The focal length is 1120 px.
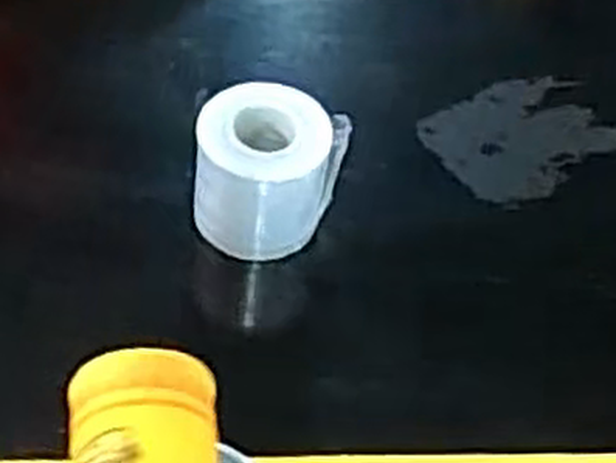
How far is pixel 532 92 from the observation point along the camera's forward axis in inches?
26.76

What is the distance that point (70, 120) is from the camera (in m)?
0.663

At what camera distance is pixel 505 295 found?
596mm

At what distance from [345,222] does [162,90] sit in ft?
0.468

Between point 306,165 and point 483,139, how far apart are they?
148 millimetres

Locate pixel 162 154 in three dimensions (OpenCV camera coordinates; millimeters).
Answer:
(-82, -43, 622)

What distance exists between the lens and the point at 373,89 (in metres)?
0.660

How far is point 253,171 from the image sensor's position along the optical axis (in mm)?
536

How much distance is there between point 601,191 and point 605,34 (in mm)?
133

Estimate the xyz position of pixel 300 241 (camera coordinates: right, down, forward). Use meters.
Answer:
(-0.005, 0.005, 0.576)

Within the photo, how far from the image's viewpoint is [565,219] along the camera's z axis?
62.7cm

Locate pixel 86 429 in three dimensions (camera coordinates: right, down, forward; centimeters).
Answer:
(-8.9, 7.9, 44.1)

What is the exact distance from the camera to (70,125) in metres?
0.659

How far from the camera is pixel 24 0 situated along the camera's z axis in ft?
2.390

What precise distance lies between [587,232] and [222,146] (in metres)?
0.212

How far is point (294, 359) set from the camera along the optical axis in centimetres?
60.1

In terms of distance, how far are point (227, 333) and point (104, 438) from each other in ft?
0.596
